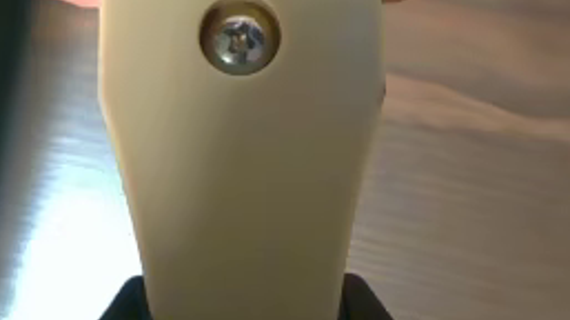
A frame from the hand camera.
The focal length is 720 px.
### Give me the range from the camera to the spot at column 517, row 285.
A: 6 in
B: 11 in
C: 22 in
B

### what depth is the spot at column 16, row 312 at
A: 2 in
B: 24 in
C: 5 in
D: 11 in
D

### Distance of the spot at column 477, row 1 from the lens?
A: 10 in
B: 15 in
A

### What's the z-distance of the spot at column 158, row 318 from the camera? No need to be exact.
3 in

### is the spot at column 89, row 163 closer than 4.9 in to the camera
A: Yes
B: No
B

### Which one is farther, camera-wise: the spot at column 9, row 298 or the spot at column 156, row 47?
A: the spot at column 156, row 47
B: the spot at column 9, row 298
B

